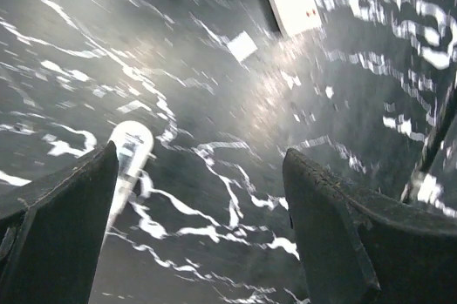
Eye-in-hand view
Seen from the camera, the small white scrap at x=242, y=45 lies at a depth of 27 cm.
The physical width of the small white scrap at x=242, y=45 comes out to 2 cm.
